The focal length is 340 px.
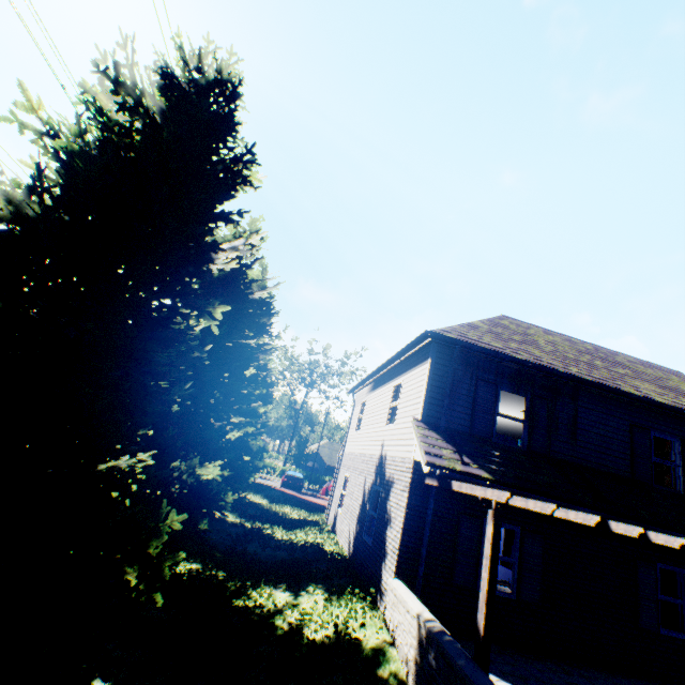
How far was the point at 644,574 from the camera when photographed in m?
8.95

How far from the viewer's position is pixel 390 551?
8500 millimetres

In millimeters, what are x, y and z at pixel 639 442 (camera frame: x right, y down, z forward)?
(8706, 2933, 10039)

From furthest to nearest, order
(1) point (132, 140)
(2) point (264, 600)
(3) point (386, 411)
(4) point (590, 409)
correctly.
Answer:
(3) point (386, 411) → (4) point (590, 409) → (2) point (264, 600) → (1) point (132, 140)

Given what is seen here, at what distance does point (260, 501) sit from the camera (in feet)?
65.1

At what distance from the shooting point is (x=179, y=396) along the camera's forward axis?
5.43m

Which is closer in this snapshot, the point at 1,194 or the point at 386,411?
the point at 1,194

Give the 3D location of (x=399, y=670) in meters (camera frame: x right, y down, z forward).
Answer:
(1.05, 5.99, 6.26)

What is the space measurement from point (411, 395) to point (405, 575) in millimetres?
4519

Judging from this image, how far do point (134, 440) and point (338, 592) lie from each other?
6.61m

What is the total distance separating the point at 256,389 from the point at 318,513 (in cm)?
812

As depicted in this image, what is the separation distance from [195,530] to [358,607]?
4.67 m

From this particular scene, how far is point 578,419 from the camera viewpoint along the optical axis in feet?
32.6

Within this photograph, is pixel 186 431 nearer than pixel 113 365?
No

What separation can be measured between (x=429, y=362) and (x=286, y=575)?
282 inches

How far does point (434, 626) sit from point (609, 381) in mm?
9064

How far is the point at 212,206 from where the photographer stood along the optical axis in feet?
15.6

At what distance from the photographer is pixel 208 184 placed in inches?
199

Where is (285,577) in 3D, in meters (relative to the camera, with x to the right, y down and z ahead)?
(-1.60, 6.55, 9.55)

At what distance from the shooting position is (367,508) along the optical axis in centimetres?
1125

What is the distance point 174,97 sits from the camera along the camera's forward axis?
5.77 meters

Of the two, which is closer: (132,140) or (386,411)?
(132,140)

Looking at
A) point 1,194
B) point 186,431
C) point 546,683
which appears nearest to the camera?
point 1,194
